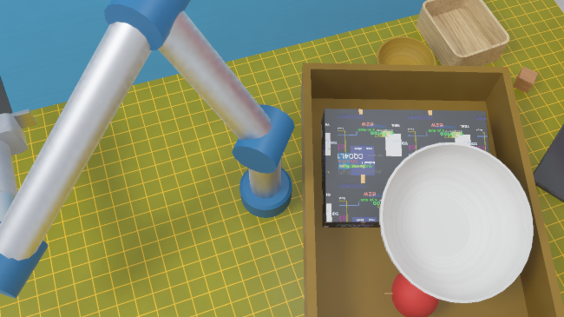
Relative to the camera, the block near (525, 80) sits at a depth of 32 inches.
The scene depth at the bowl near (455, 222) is 26 inches.
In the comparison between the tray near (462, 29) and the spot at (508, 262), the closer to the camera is the spot at (508, 262).
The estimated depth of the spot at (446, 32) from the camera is 35 inches.
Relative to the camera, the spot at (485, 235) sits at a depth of 26 inches.
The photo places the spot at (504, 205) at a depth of 26 inches.
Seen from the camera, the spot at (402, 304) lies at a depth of 25 inches.
